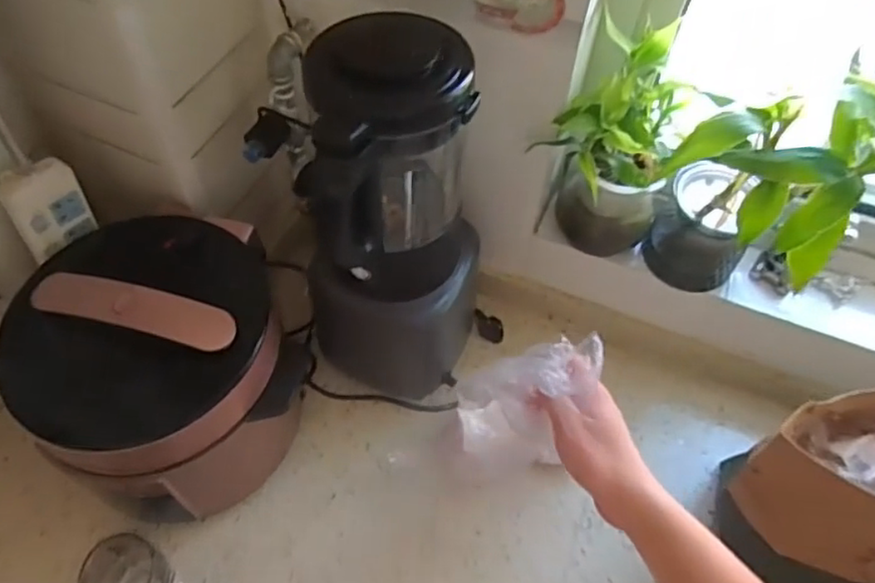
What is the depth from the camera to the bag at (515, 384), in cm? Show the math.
Opposite edges: (456, 388), (594, 387)
Real size across the line of sight ≈ 12.2 cm
Apparent size = √((594 − 456)² + (388 − 387)²) = 138 px
Focal length ≈ 630 px
Distance from the camera = focal length × real size / apparent size = 630 × 12.2 / 138 = 55.7 cm
